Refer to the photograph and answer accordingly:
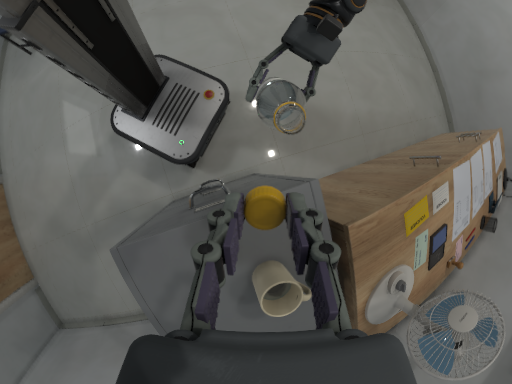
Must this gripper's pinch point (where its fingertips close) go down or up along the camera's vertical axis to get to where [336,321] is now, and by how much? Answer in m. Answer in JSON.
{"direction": "down", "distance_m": 0.030}

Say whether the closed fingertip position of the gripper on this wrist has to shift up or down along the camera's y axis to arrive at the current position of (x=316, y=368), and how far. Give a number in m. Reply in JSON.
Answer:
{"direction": "down", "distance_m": 0.021}

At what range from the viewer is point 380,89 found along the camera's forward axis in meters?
1.23

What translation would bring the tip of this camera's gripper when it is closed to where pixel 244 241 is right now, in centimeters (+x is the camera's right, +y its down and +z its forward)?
(-2.9, 7.9, 26.2)

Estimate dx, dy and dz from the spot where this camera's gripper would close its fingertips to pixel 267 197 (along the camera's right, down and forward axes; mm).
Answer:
(2, -15, 0)

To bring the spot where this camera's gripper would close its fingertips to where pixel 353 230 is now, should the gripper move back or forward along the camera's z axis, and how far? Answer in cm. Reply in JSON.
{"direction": "forward", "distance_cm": 28.8}

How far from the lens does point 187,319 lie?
6.5 centimetres

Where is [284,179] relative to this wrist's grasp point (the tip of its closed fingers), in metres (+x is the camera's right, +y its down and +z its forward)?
(0.070, -0.052, 0.412)

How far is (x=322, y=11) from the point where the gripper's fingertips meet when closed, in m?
0.29

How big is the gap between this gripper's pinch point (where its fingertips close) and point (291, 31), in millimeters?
260

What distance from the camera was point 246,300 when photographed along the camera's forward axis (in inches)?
16.37

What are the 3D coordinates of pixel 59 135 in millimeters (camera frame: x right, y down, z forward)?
(-1227, -353, 842)

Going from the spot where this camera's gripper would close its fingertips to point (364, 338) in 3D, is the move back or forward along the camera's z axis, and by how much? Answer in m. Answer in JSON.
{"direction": "back", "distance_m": 0.099}

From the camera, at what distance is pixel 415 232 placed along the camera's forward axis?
48.1 centimetres

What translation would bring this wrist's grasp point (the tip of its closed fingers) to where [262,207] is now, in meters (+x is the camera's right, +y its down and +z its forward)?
(-0.002, -0.008, 0.003)

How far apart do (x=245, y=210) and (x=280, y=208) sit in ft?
0.08

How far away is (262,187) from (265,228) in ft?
0.10

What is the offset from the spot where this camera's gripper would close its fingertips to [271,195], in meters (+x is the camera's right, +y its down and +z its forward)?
(0.004, -0.016, 0.000)

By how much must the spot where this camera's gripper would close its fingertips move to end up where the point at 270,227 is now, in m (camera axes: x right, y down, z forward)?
(0.004, 0.007, 0.010)
